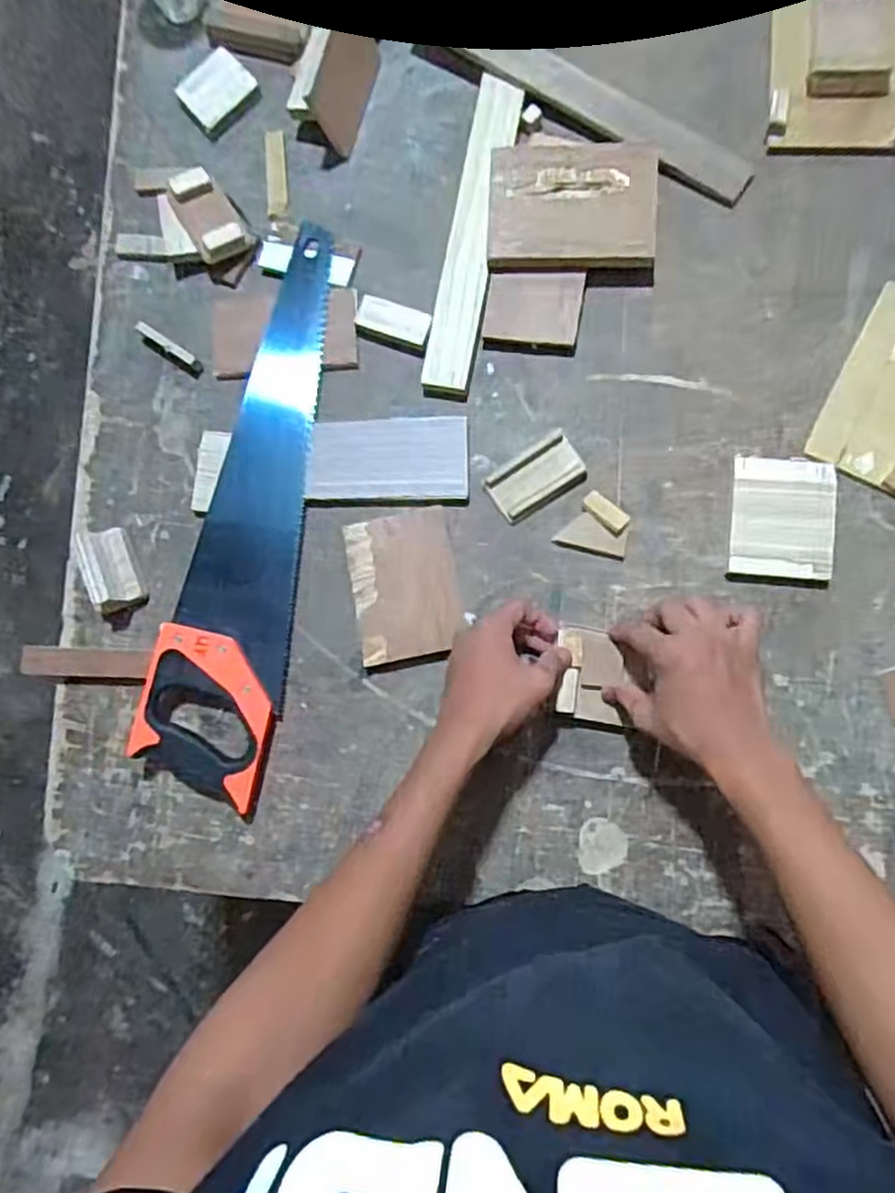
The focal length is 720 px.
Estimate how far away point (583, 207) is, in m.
0.619
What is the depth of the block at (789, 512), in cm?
61.2
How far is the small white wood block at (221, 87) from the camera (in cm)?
69.3
